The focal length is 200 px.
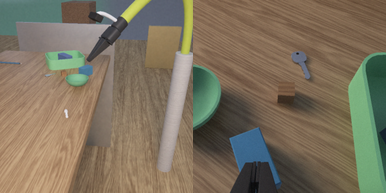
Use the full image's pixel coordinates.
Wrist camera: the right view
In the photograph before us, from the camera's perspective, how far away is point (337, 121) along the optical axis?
0.23m

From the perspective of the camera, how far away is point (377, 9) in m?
0.34

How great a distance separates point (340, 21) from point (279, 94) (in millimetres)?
176

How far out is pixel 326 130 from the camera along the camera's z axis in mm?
220

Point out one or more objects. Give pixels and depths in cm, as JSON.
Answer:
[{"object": "key", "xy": [301, 62], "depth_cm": 26.3}, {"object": "block", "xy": [253, 151], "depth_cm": 16.6}]

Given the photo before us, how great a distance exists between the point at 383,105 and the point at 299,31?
0.15 metres

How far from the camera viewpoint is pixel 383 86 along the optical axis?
0.25m

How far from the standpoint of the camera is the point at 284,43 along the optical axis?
28.3 cm

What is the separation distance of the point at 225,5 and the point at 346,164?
0.29 metres

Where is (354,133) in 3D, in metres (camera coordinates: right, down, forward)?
(0.068, 0.039, 0.218)

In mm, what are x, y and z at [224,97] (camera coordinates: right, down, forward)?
(-76, 2, 229)

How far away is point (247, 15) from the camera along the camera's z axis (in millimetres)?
309

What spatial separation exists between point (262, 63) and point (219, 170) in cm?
14.1

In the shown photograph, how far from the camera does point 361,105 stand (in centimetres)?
20.5

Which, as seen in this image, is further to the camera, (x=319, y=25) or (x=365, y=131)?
(x=319, y=25)

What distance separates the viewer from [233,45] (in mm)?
274
